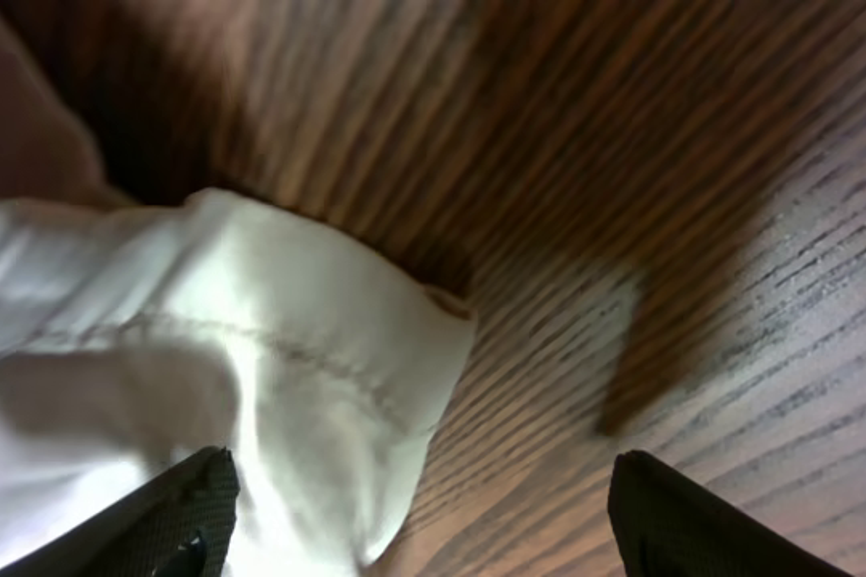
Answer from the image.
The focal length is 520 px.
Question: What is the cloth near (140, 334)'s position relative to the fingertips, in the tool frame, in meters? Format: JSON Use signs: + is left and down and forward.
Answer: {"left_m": 0.05, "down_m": -0.03, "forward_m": 0.00}

